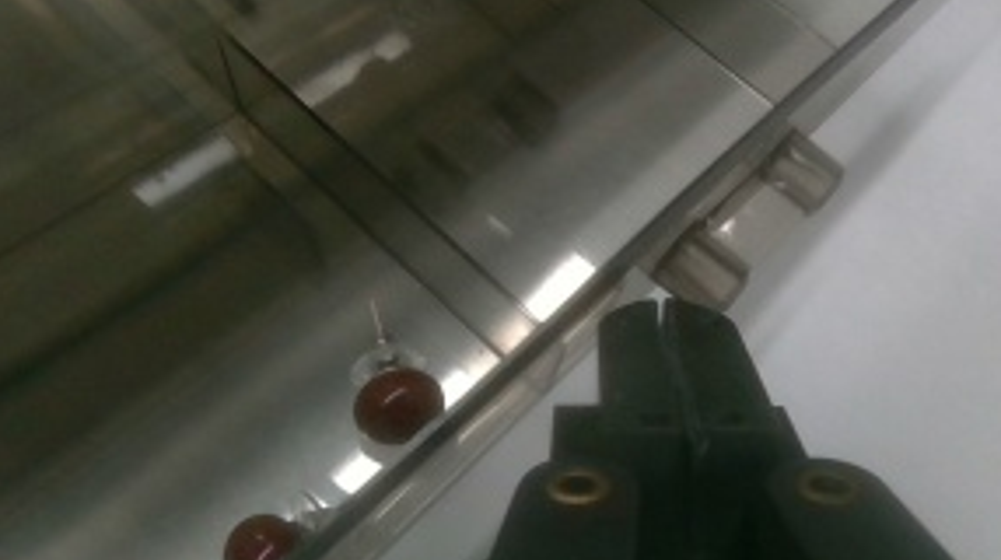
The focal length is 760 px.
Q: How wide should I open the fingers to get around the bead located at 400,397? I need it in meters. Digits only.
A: 0.014
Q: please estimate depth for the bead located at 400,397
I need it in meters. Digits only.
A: 0.126
